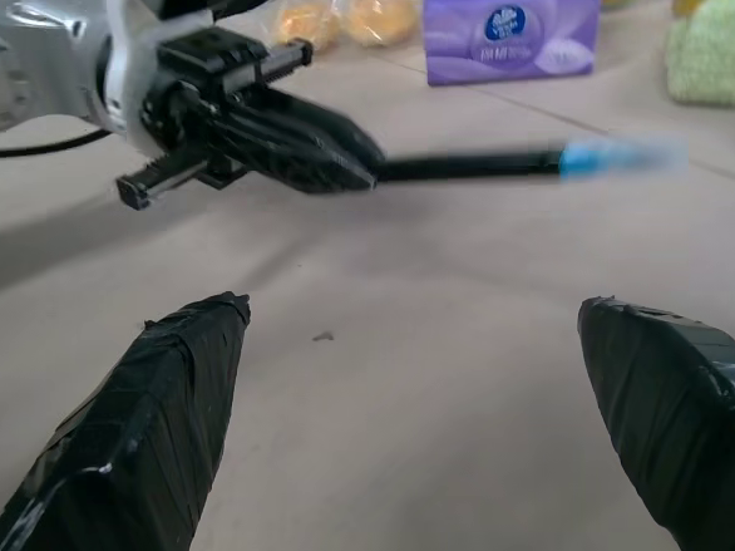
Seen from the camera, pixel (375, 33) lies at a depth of 44.2cm.
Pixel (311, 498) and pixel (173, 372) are 9.2cm apart.
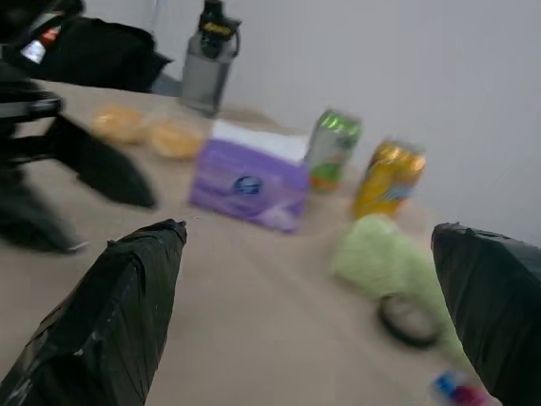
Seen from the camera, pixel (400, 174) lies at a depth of 43.6cm.
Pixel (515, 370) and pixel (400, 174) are 39.0cm apart.
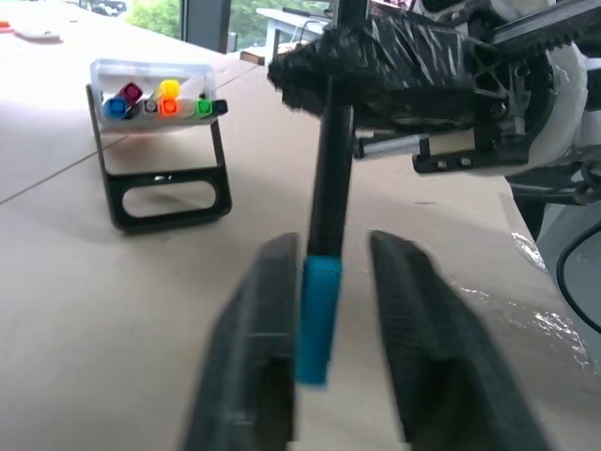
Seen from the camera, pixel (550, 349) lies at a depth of 22.4cm.
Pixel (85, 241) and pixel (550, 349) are 28.8cm apart.
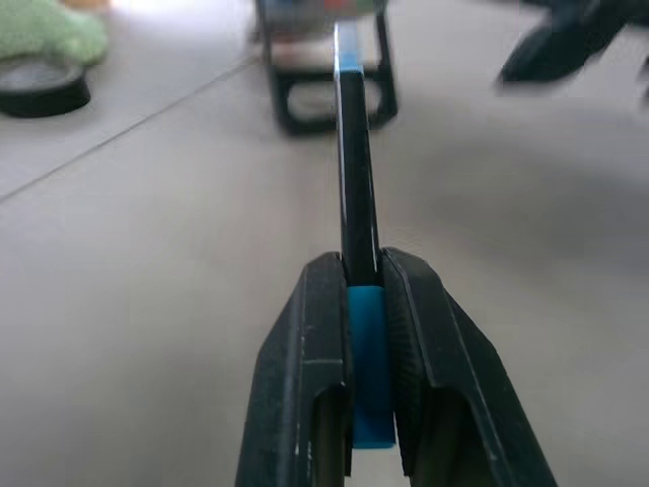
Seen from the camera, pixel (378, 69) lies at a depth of 24.2cm.
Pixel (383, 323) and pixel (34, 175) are 19.5cm apart.
